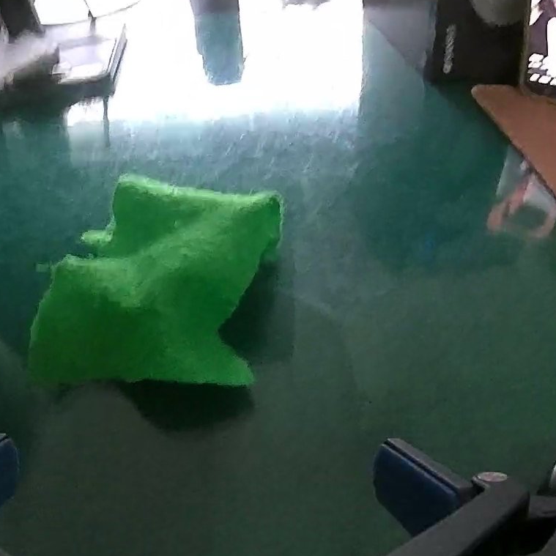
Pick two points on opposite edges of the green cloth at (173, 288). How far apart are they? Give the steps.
Real size: about 8.3 cm
Edge pixels: (52, 274), (241, 297)
Apparent size = sqrt((241 - 52)^2 + (297 - 274)^2) = 190 px
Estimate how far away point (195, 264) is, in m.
0.220
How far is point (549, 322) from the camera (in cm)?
21.6
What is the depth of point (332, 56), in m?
0.423
